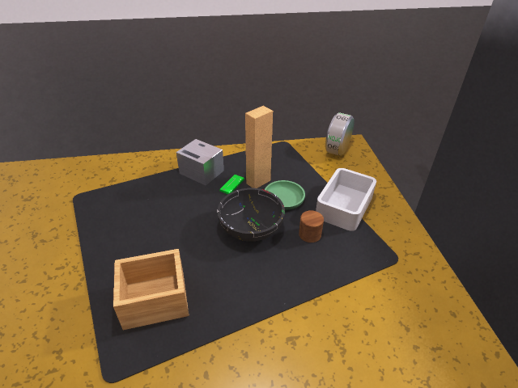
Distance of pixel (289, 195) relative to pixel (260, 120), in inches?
About 6 inches
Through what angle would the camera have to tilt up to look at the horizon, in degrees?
About 40°
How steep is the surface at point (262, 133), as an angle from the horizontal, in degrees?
About 90°
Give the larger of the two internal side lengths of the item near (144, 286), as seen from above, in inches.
About 3 inches
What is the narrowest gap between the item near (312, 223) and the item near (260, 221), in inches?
About 1 inch
